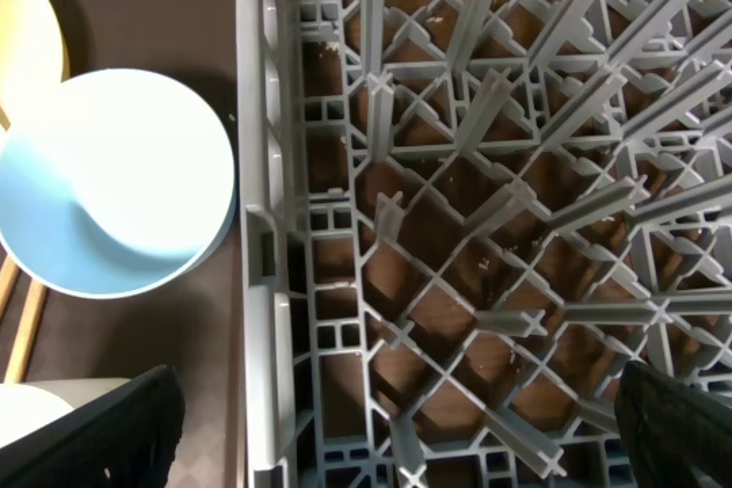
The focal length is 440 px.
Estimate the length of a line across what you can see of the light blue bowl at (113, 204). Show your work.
Actual span ≈ 11.8 cm
Edge pixels: (111, 71), (111, 297)
Span in pixels = 297 − 71 = 226 px
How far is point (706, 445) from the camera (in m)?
0.069
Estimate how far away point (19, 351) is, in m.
0.244
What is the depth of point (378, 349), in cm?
25.4
